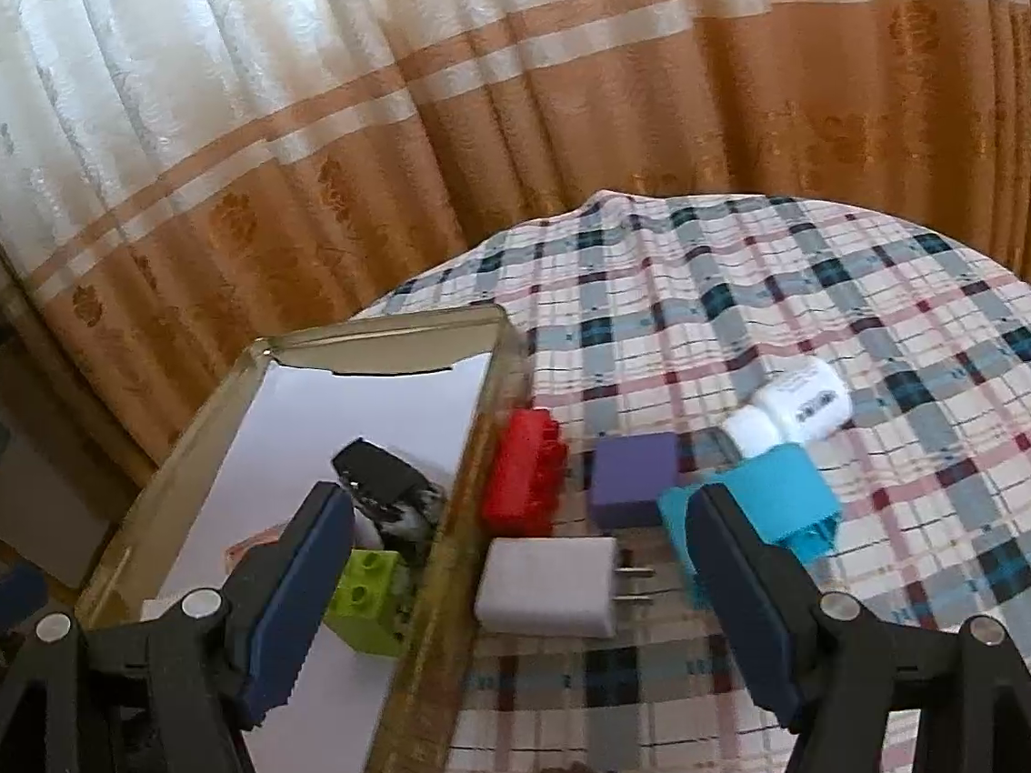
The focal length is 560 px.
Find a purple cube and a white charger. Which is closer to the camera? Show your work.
Purple cube: pixel (635, 469), depth ≈ 23.6 cm
White charger: pixel (538, 584), depth ≈ 20.3 cm
Compare the depths: 20.3 < 23.6
Closer: white charger
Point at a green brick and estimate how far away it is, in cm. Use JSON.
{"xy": [372, 592], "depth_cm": 18.8}
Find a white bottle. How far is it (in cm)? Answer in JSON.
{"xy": [806, 404], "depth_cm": 21.2}
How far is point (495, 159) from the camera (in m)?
0.615
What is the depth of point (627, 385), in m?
0.306
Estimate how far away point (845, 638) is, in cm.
6.1
